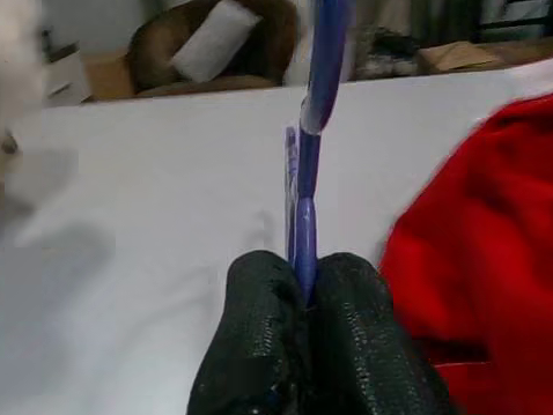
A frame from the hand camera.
Question: Not the pixel distance, the real one: how far is the spot at [543, 163] from the spot at [257, 289] in cm? Leave out the unit.
Answer: 17.6

Question: whats closer to the camera the spot at [456, 228] or the spot at [51, 299]
Answer: spot at [456, 228]

Question: Distance, the spot at [450, 321] to the spot at [51, 299] in cm? Leave out the unit.
Answer: 24.6

Question: Estimate the distance that separates the spot at [456, 228] and the spot at [23, 245]. Give it in cm. Leave out the unit.
Answer: 32.0

